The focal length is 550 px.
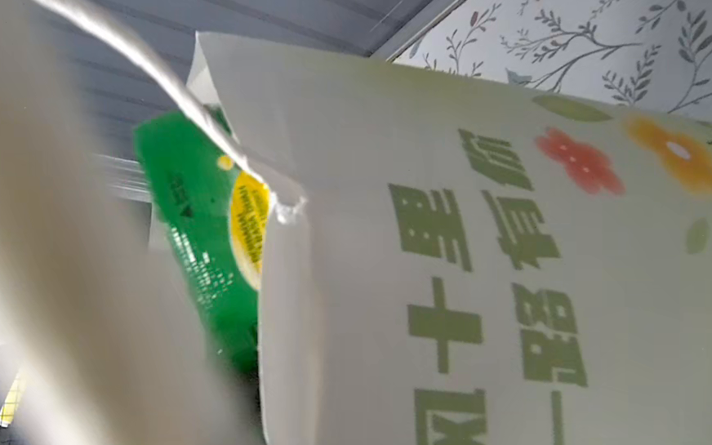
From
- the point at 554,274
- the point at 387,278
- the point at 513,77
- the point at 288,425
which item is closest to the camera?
the point at 288,425

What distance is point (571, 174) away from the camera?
0.172m

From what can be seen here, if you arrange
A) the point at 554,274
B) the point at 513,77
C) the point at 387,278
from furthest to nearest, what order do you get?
the point at 513,77 > the point at 554,274 > the point at 387,278

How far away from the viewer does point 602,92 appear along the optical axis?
371 mm

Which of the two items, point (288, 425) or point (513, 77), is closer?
point (288, 425)

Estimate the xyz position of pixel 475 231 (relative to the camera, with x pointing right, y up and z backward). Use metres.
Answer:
(0.029, -0.002, -0.143)

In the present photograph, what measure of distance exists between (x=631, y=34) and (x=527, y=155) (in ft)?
0.791

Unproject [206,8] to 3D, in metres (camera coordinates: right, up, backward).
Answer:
(-0.153, 0.200, -0.541)

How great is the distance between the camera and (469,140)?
16.1 centimetres

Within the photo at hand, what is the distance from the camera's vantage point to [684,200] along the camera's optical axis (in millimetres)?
194

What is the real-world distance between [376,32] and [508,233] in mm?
493

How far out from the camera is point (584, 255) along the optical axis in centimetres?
15.8

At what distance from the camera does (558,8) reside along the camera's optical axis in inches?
16.02

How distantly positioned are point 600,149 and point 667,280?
0.042 meters

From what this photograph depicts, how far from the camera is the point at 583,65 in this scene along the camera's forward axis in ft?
1.259

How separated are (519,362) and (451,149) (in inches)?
2.18

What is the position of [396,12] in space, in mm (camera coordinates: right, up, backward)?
(36, 199, -574)

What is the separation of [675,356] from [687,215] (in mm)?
51

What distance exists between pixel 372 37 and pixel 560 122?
1.489 feet

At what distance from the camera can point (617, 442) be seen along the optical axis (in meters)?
0.139

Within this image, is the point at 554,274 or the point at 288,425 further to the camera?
the point at 554,274

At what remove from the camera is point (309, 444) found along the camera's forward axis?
0.331 feet
